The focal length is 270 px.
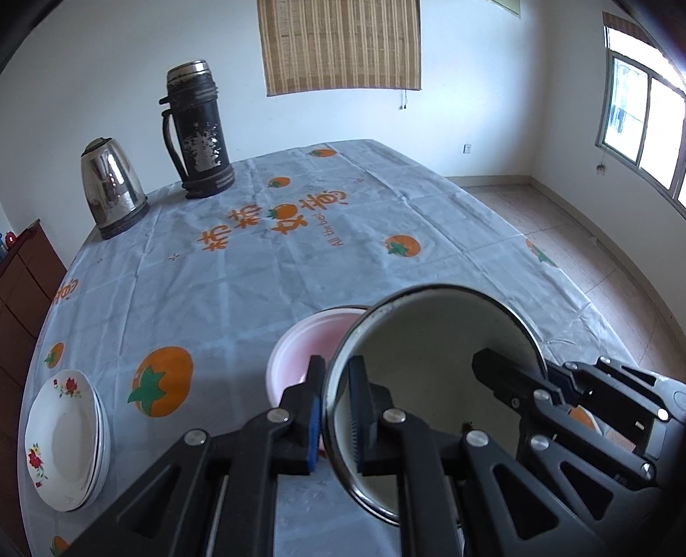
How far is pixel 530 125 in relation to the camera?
2.17m

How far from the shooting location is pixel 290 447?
67mm

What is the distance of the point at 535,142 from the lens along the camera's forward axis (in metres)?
2.34

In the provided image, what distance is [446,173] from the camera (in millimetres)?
2334

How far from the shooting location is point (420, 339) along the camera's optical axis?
0.444 feet

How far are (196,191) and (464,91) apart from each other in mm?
2404

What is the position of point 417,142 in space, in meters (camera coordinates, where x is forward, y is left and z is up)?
(2.041, -0.640, 1.171)

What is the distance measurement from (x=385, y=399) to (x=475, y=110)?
2.77m

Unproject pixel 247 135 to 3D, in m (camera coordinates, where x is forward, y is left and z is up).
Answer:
(1.585, 0.648, 0.998)

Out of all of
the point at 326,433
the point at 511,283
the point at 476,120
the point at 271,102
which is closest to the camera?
the point at 326,433

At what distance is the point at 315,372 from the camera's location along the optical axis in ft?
0.34

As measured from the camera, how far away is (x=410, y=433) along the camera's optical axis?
0.222 feet

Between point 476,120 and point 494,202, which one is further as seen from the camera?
point 494,202

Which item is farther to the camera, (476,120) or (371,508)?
(476,120)

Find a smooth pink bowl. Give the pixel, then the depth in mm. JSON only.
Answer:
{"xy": [300, 343], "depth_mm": 204}

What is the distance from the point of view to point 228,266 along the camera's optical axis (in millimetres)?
366

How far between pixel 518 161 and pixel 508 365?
3.41 metres

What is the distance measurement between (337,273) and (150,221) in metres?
0.49
